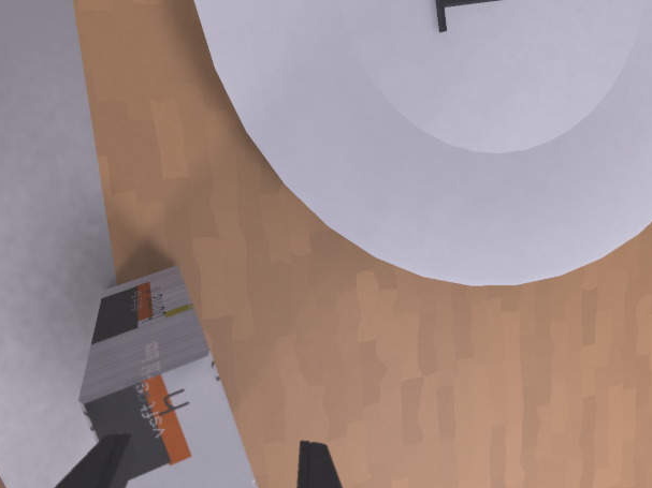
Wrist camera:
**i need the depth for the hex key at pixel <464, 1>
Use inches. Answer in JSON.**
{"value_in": 8.5}

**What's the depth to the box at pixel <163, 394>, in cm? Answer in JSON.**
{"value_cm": 11.4}

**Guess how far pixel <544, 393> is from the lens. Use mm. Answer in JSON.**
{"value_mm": 272}

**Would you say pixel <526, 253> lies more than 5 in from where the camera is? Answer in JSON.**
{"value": true}

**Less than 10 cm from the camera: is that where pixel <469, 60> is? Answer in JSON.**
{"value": false}

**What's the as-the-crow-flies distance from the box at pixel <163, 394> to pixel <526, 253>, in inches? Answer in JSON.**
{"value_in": 6.8}

